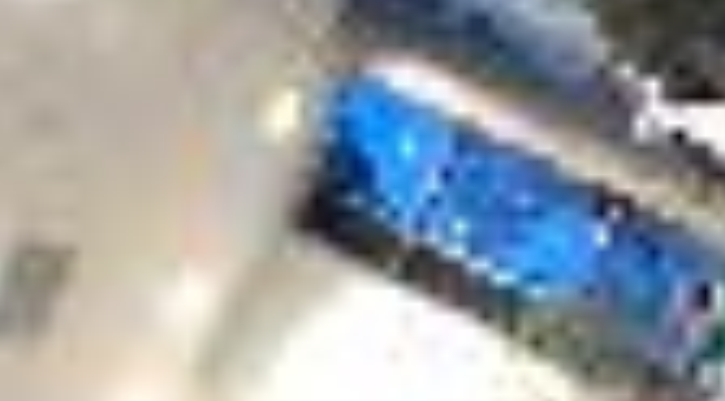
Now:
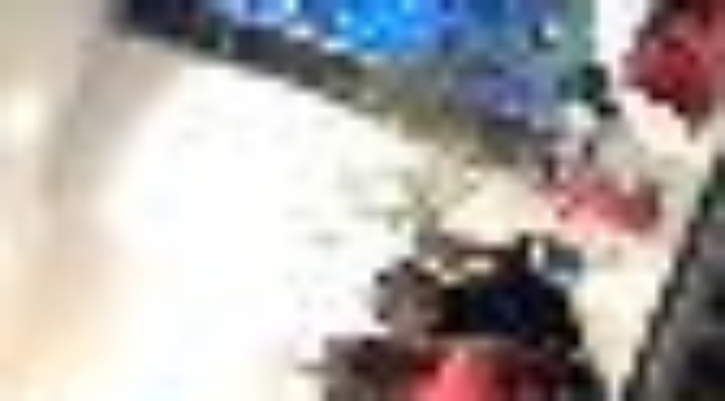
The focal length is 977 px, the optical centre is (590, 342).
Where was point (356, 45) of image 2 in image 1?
[520, 278]
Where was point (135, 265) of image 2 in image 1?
out of view
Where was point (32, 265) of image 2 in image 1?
out of view
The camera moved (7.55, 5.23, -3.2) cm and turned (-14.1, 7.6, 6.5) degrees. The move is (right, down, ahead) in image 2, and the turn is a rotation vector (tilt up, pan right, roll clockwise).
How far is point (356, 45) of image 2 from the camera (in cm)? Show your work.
Same point in image 1: (520, 278)
Lens distortion: too large to triangulate
Estimated depth ~ 590.9 cm
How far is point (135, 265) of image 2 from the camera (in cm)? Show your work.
Same point in image 1: out of view, so can't triangulate
Estimated depth ~ 563.6 cm
